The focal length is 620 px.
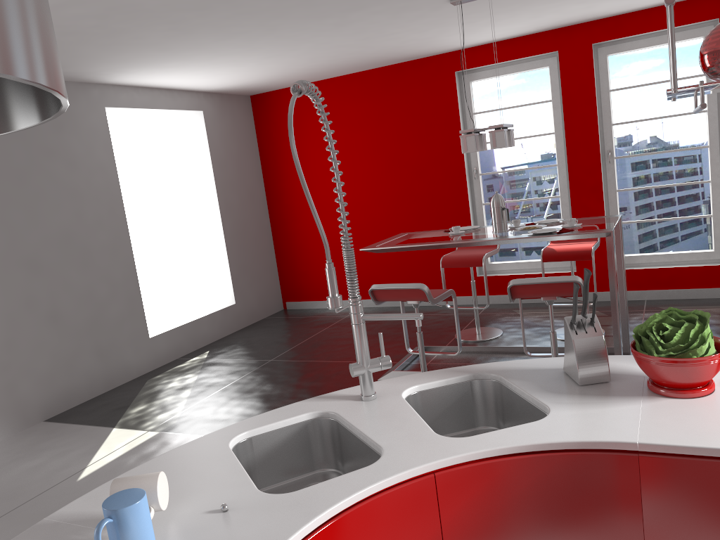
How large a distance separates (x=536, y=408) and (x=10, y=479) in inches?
136

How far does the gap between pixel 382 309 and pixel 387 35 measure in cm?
304

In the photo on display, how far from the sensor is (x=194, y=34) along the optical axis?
4184 mm

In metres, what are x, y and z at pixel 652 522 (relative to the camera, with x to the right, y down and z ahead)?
(0.66, 0.56, 1.40)

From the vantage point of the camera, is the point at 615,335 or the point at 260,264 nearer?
the point at 615,335

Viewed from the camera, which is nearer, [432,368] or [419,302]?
[419,302]

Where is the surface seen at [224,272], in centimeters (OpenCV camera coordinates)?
(-150, 3, 690)

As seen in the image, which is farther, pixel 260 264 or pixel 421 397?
pixel 260 264

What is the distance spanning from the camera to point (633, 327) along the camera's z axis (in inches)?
201

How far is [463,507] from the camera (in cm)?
145

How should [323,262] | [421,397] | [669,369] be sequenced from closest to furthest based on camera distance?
[669,369] → [421,397] → [323,262]

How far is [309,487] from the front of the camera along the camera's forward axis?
1.37 m

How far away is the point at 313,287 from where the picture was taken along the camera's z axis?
7.50 meters

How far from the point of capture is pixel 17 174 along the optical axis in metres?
4.70

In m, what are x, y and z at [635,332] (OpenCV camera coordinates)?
(0.74, 0.17, 1.68)

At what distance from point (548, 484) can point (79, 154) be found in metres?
4.88

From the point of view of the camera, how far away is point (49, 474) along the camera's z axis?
378cm

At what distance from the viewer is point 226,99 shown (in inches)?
274

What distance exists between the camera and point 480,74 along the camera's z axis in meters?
6.25

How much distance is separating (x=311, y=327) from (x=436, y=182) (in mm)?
2022

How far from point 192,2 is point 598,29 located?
381cm

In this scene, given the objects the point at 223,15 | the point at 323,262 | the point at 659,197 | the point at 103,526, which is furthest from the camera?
the point at 323,262

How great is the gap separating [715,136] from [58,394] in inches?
234
